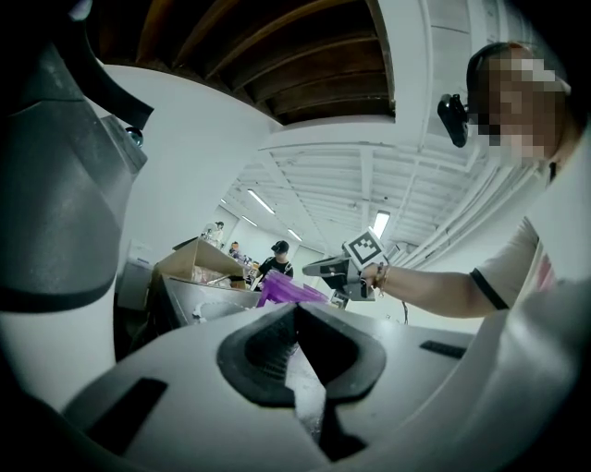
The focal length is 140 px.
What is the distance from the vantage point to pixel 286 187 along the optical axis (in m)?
3.011

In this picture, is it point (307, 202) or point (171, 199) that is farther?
point (307, 202)

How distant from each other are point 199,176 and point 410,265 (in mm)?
4256

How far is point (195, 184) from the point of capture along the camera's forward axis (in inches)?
39.92

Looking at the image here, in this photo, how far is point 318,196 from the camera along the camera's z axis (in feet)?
9.313

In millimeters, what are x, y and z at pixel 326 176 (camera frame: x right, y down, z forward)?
(513, -998, 2209)

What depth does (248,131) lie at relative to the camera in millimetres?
1199

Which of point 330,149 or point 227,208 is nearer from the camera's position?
point 330,149

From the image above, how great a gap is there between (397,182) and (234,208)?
15.614 ft

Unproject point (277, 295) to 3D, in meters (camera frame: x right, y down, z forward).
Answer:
(-0.036, 0.120, 0.269)

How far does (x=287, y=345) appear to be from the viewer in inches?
3.43

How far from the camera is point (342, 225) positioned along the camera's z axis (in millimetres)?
3517

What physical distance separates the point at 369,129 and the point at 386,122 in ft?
0.538

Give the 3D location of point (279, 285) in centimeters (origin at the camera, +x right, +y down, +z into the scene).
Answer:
(-3.2, 10.3, 27.5)

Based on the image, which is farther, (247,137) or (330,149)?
(330,149)

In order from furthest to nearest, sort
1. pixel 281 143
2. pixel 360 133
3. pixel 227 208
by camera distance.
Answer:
pixel 227 208 > pixel 281 143 > pixel 360 133

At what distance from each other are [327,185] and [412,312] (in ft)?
10.709

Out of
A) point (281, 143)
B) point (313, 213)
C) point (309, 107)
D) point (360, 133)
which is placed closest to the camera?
point (360, 133)

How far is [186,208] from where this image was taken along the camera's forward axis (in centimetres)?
102.7

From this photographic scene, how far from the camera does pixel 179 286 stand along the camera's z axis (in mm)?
303

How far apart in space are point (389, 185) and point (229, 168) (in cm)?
205.0

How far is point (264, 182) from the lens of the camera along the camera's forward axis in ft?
10.576

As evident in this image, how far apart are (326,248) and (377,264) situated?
16.549 feet
